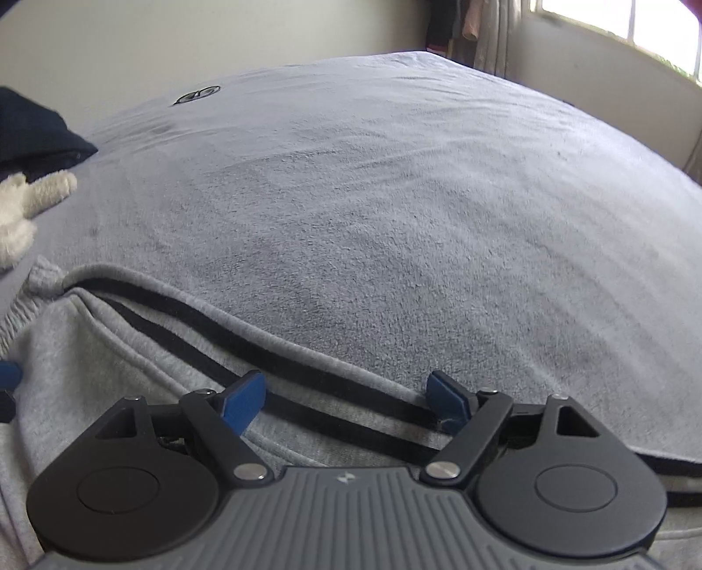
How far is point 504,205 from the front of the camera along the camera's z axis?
0.284 metres

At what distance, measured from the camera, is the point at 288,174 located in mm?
316

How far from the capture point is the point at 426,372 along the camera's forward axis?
0.548 feet

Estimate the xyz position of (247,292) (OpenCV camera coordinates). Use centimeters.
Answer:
(-6.4, -0.4, 20.5)

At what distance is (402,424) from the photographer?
0.140 metres

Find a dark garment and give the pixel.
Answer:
(39, 136)

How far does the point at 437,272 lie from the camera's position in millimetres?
218

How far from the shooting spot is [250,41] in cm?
122.5

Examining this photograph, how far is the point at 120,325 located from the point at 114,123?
2.405 ft

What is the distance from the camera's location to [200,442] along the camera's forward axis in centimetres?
6.7

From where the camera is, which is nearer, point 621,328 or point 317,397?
point 317,397

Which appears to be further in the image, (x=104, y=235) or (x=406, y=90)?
(x=406, y=90)

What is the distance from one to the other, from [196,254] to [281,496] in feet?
0.717

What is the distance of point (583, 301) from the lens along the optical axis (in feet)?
0.662

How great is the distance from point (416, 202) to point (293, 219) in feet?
0.358

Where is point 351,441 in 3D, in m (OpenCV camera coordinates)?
(0.002, 0.064, 0.137)

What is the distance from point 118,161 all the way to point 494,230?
53.0cm

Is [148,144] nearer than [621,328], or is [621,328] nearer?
[621,328]
